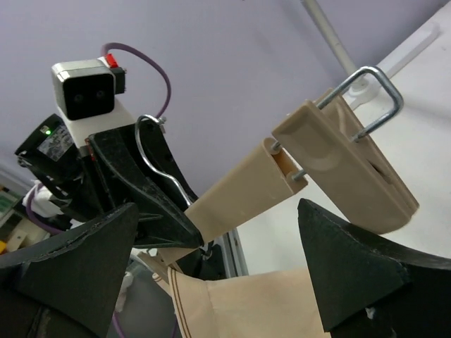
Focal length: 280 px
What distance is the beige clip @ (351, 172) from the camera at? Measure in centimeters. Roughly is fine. 11 cm
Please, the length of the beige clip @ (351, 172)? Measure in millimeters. 62 mm
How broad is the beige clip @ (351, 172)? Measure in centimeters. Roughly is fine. 3 cm
